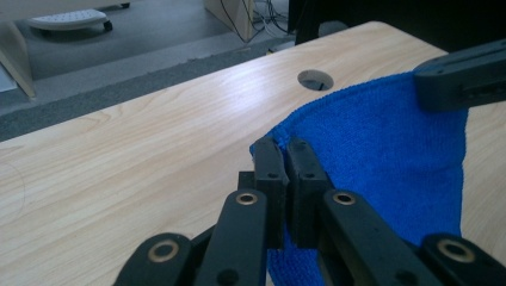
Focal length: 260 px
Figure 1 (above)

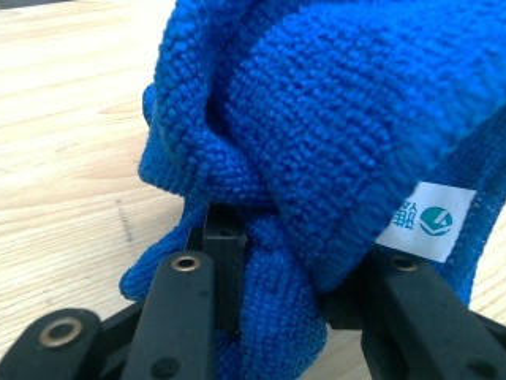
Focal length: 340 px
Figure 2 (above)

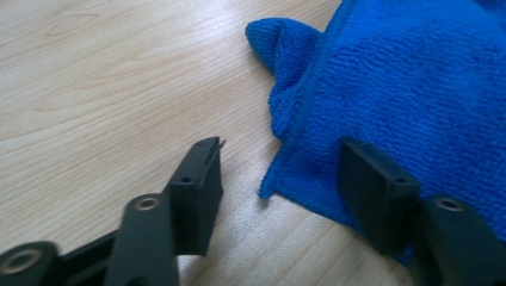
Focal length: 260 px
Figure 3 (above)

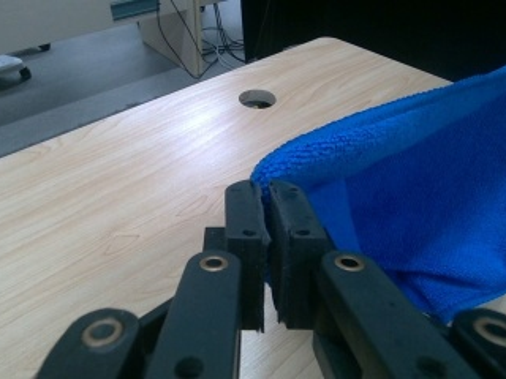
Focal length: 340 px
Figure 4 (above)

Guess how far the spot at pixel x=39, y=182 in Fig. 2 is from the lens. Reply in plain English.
The camera is separated from the spot at pixel x=39, y=182 in Fig. 2 by 19.4 cm.
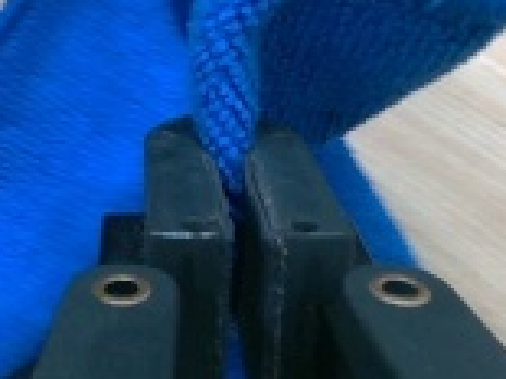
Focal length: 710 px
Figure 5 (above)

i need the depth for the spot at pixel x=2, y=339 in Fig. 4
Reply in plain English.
The z-distance from the camera to the spot at pixel x=2, y=339 in Fig. 4 is 22.0 cm.
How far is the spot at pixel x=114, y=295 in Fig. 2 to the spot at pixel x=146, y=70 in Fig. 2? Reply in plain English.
Measured in 3D, the distance from the spot at pixel x=114, y=295 in Fig. 2 to the spot at pixel x=146, y=70 in Fig. 2 is 18.7 cm.
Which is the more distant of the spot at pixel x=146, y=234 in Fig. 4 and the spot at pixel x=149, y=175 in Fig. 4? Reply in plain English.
Of the spot at pixel x=146, y=234 in Fig. 4 and the spot at pixel x=149, y=175 in Fig. 4, the one sitting further away is the spot at pixel x=149, y=175 in Fig. 4.
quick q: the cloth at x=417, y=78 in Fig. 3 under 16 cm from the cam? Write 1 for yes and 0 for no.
1
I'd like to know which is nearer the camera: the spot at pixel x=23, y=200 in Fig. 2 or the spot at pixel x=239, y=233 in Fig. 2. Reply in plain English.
Of the spot at pixel x=23, y=200 in Fig. 2 and the spot at pixel x=239, y=233 in Fig. 2, the shallower in depth is the spot at pixel x=239, y=233 in Fig. 2.
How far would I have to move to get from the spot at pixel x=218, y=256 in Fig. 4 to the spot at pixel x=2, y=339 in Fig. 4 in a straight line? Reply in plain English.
The distance of the spot at pixel x=218, y=256 in Fig. 4 from the spot at pixel x=2, y=339 in Fig. 4 is about 23.6 cm.
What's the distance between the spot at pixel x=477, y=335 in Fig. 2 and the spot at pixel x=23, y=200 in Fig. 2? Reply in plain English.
The spot at pixel x=23, y=200 in Fig. 2 lies at a distance from the spot at pixel x=477, y=335 in Fig. 2 of about 21.0 cm.
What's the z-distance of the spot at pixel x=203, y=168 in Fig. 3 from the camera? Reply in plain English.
The camera sees the spot at pixel x=203, y=168 in Fig. 3 at a depth of 7.5 cm.
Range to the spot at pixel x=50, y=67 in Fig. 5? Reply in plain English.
The camera is separated from the spot at pixel x=50, y=67 in Fig. 5 by 14.3 cm.
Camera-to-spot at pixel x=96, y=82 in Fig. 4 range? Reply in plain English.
In camera coordinates, the spot at pixel x=96, y=82 in Fig. 4 has a depth of 162.5 cm.
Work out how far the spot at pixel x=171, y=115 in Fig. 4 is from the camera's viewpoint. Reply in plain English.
Seen from the camera, the spot at pixel x=171, y=115 in Fig. 4 lies at a depth of 42.0 cm.
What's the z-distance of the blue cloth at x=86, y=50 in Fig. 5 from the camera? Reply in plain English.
From where the picture was taken, the blue cloth at x=86, y=50 in Fig. 5 is about 14.0 cm away.
